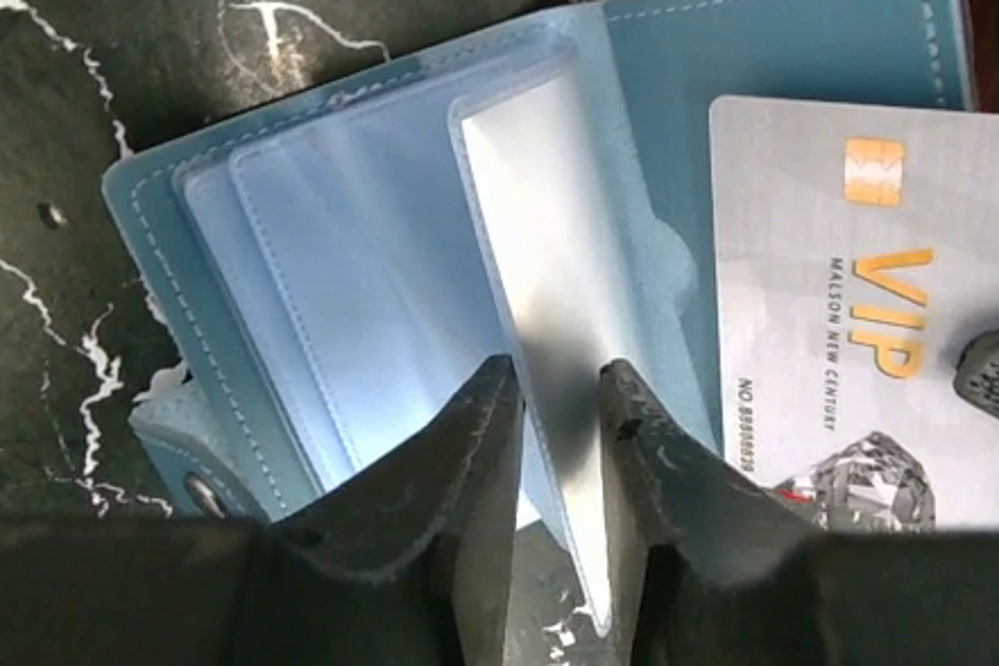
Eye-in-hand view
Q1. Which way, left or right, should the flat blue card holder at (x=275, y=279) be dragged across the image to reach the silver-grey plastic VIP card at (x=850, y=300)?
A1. right

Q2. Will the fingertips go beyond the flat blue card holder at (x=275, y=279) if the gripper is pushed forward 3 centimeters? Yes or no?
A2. Yes

